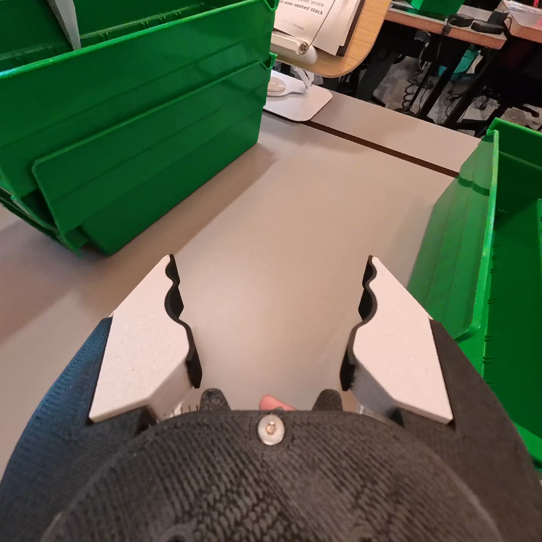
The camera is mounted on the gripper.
State how much farther from the camera the spot at pixel (290,133) is than the single green bin at (481,264). I need it in centimetres.
I'd say 25.0 cm.
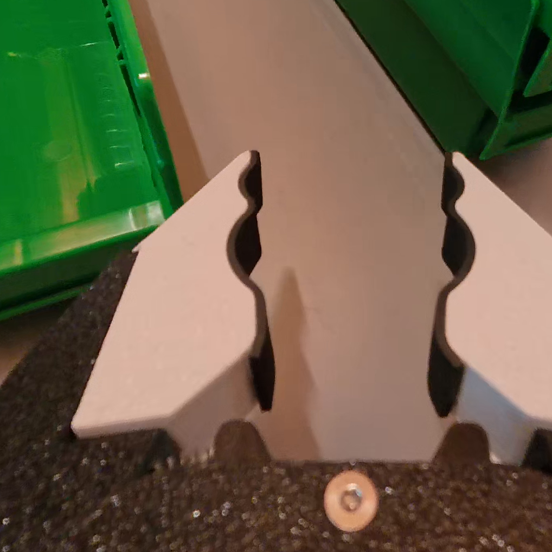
State how much farther from the camera the pale table at (228,18) is than the spot at pixel (493,73). I need it in centimetres.
I'd say 11.0 cm.
